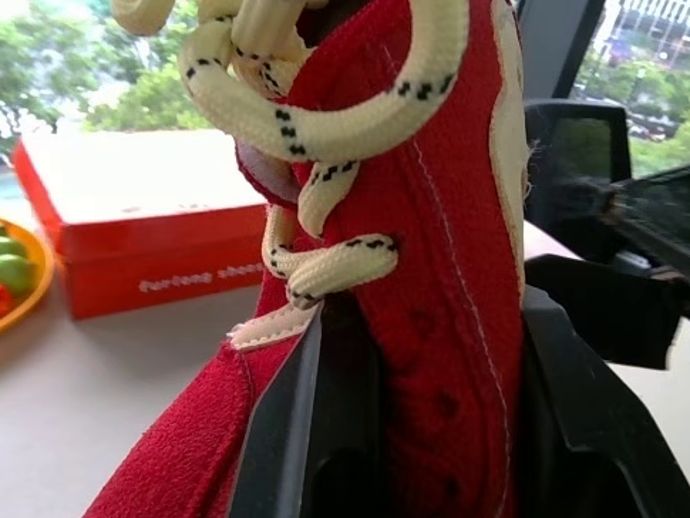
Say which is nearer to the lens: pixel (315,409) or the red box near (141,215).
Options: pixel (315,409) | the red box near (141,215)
pixel (315,409)

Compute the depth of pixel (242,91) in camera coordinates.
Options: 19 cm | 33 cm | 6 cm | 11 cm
6 cm

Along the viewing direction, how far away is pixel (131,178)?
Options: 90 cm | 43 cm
43 cm

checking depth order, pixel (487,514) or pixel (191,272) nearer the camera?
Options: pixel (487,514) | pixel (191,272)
pixel (487,514)

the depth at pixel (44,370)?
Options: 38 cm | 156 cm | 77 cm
38 cm

